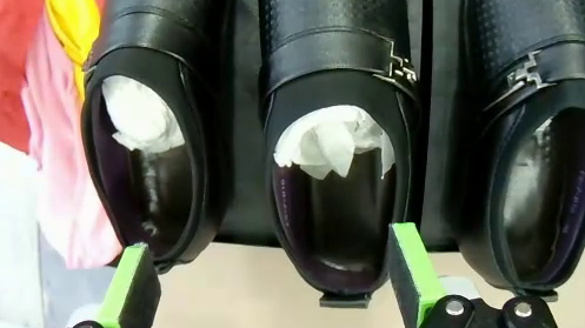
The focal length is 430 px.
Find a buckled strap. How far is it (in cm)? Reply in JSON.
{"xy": [346, 48], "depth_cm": 18.3}
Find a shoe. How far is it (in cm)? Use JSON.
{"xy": [542, 72], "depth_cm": 18.0}
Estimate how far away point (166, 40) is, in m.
0.205
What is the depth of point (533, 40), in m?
0.190
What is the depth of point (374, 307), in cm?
34.5
